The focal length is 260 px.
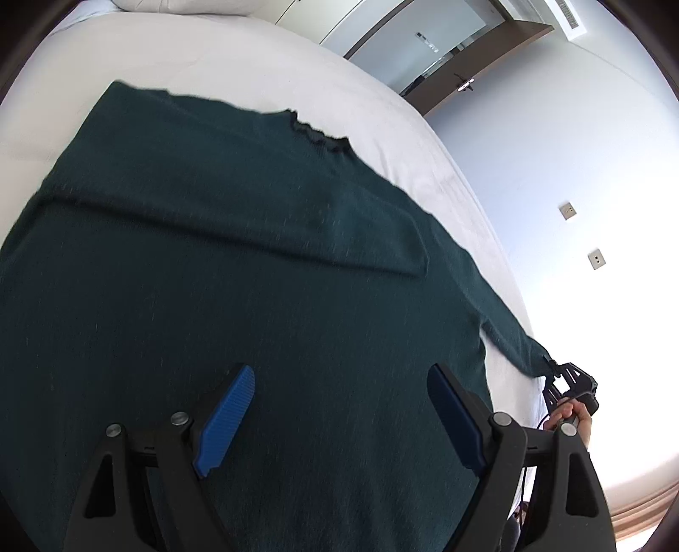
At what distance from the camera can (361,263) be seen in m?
0.22

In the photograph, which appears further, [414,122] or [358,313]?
[414,122]

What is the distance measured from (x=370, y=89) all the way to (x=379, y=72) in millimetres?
2732

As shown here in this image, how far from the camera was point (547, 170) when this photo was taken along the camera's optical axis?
3.551 feet

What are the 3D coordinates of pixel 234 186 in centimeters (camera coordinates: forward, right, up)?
(16.6, -7.5, 7.7)

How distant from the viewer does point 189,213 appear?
13.8 cm

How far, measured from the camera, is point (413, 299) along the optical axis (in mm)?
245

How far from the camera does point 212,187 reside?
15.3cm

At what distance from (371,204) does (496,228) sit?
1.52 metres

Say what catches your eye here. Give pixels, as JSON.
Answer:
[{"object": "white pillow", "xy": [169, 5]}, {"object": "door", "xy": [429, 46]}, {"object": "bed", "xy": [238, 55]}]

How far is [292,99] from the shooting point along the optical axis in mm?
317

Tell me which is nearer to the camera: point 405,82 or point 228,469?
point 228,469

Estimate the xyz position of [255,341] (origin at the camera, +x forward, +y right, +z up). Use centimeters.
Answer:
(13.9, -4.7, -2.7)

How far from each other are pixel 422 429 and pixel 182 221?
0.758 ft

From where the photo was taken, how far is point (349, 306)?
19.4 cm

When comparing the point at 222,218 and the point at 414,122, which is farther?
the point at 414,122

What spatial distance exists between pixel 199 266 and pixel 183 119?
0.15 m

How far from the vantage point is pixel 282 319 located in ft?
0.51
